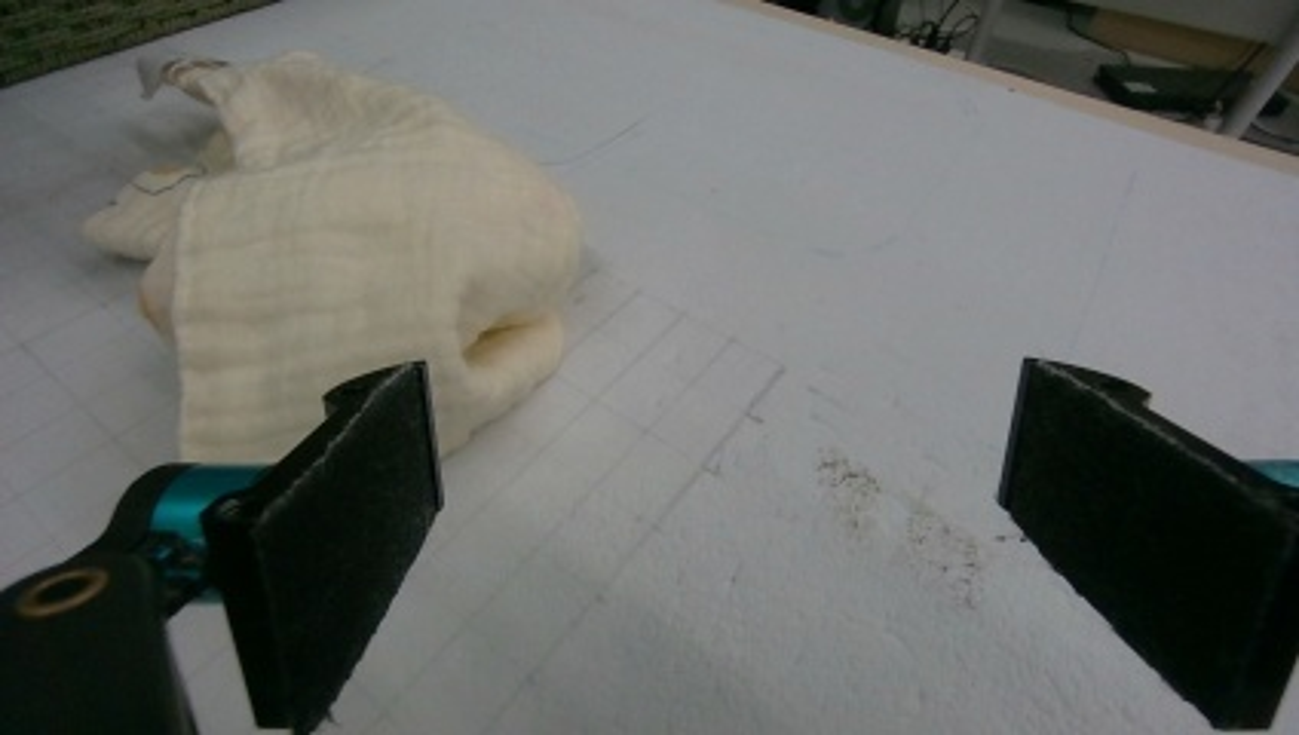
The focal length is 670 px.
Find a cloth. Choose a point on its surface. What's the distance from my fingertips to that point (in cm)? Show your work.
Where the fingertips would meet: pixel (701, 417), depth ≈ 11.2 cm
Cloth: pixel (344, 231), depth ≈ 16.5 cm
Forward = object depth − fingertip depth = 16.5 − 11.2 = 5.3 cm
Right of the fingertips ≈ -8.5 cm
Down from the fingertips ≈ -4.3 cm
Total distance = √(forward² + right² + down²) = √(5.3² + (-8.5)² + (-4.3)²) = 10.9 cm
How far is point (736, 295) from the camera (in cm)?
24.0
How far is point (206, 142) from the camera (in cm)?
29.4
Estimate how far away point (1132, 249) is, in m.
0.269
